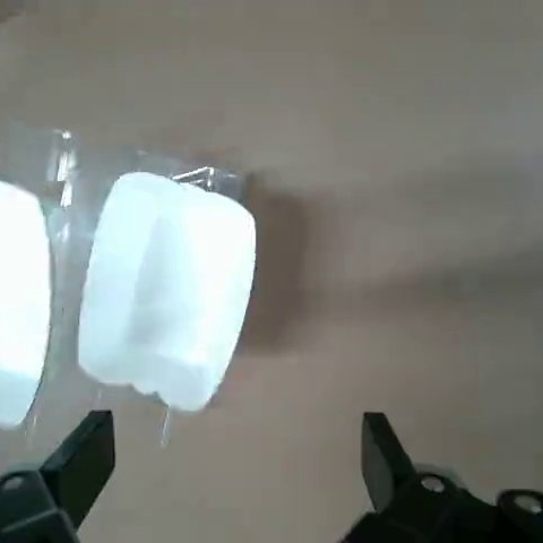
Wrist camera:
**Find: distance between gripper tips and the holder @ (62, 154).
1) 37.0 cm 2) 24.6 cm 3) 16.4 cm**
1) 37.0 cm

